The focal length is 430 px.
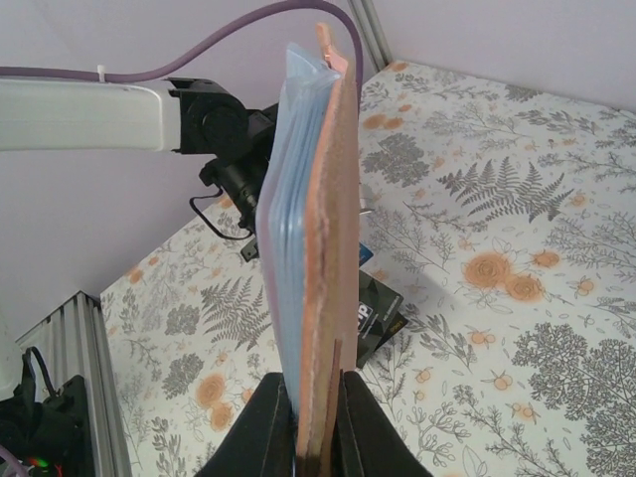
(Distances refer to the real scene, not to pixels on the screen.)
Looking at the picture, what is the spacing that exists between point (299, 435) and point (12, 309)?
2.814 feet

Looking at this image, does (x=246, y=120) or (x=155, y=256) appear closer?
(x=246, y=120)

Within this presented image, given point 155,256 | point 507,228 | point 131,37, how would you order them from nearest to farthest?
point 507,228 → point 131,37 → point 155,256

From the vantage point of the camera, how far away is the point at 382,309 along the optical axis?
1.372 feet

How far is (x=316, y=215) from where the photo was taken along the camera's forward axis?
70 millimetres

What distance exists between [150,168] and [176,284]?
21.9cm

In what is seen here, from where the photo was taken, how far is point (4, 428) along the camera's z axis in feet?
1.447

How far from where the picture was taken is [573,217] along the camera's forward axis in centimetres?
44.1

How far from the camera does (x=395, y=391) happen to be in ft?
1.327

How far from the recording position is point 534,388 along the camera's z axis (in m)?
0.354

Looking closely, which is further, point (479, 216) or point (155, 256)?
point (155, 256)

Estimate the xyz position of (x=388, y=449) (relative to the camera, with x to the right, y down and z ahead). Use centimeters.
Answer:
(1.0, 3.0, 6.0)

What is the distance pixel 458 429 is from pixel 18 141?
0.431 metres

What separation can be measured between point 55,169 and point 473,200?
0.627 meters

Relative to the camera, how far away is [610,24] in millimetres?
459

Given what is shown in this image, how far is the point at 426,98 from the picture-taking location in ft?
2.275

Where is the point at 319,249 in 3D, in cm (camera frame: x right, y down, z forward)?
(0.0, 0.2, 7.1)
